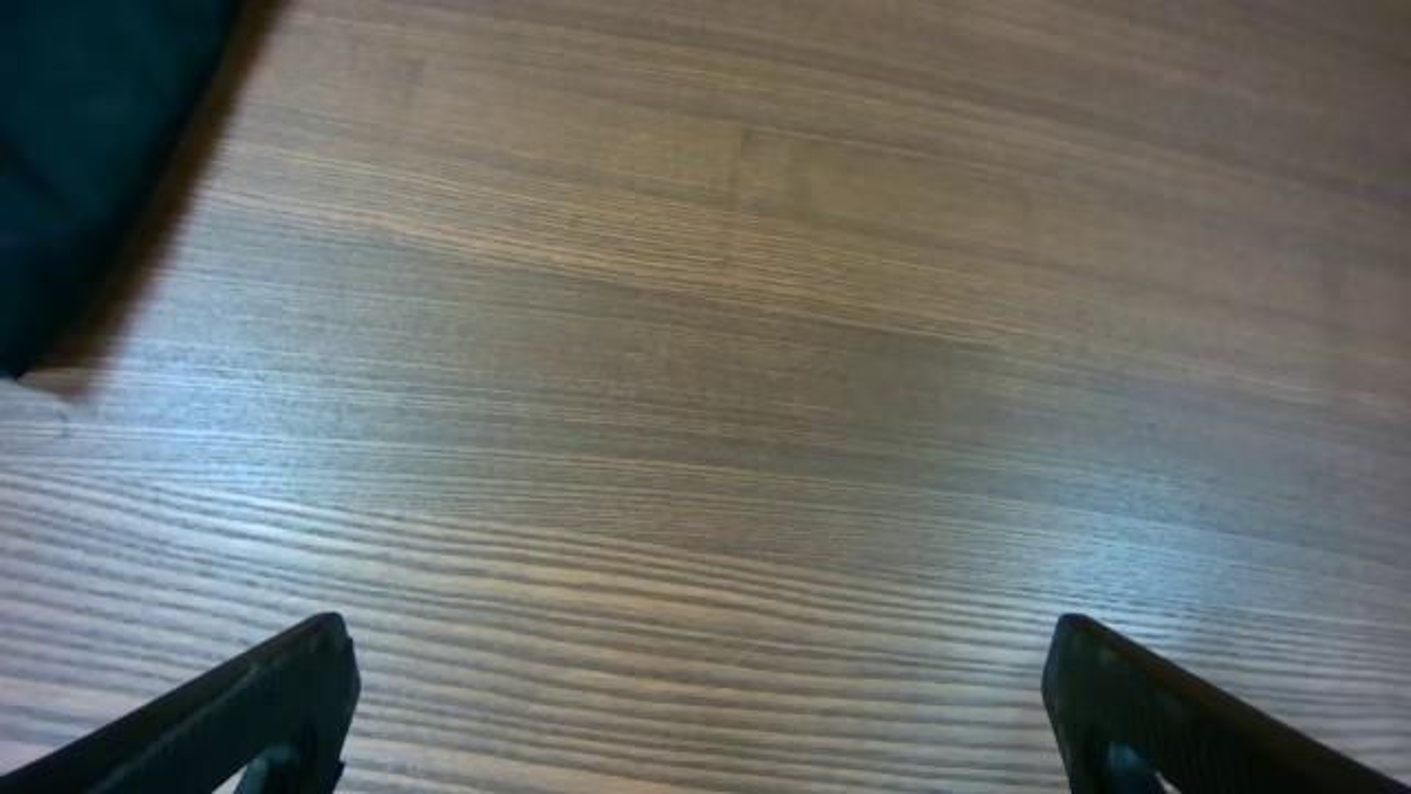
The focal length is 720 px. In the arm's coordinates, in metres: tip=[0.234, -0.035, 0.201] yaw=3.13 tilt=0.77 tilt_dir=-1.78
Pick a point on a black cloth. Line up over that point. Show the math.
Black cloth: pixel (111, 62)
Spot straight below the gripper: (606, 627)
Offset right in the picture ≈ -0.212 m
Offset up in the picture ≈ 0.216 m
Picture right, in the arm's axes = (cos(yaw), sin(yaw)) = (cos(3.13), sin(3.13)) = (-1.000, 0.012)
Picture up, in the arm's axes = (-sin(yaw), cos(yaw)) = (-0.012, -1.000)
Move = offset right · picture right + offset up · picture up = -0.212 · (-1.000, 0.012) + 0.216 · (-0.012, -1.000) = (0.209, -0.219) m
Target = tip + move = (0.234, -0.035) + (0.209, -0.219) = (0.443, -0.254) m
Length of the move = √(0.209² + (-0.219)²) = 0.303 m
Lined up already (within 0.02 m)? 0.303 ≥ 0.02, so no
